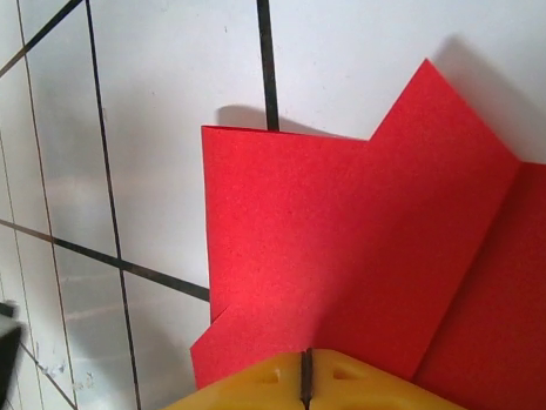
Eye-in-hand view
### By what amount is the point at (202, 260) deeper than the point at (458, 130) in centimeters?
6.7

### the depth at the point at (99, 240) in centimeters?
19.6

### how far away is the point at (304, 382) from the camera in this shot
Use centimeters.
7.6

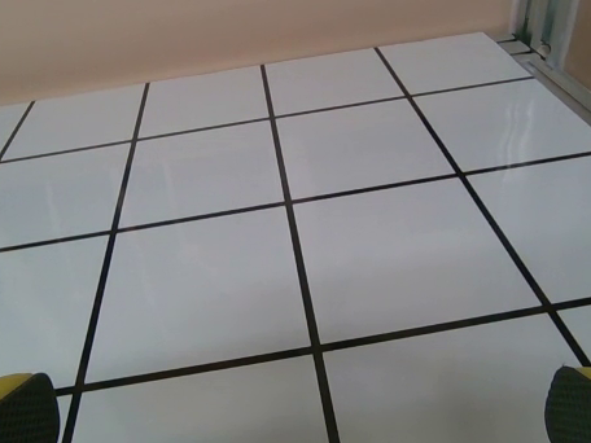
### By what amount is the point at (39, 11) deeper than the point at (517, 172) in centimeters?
12.8

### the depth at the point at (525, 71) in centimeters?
38.6

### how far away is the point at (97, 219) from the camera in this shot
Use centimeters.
29.7

